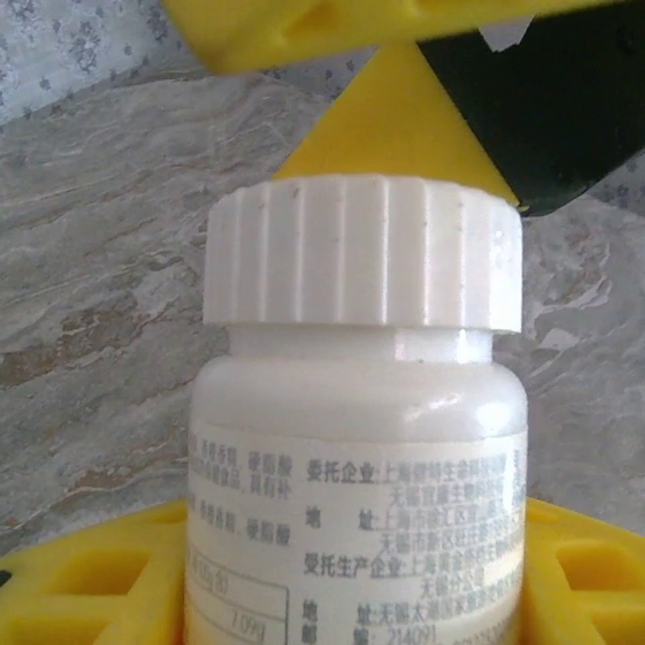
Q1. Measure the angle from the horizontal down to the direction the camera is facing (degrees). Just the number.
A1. 47

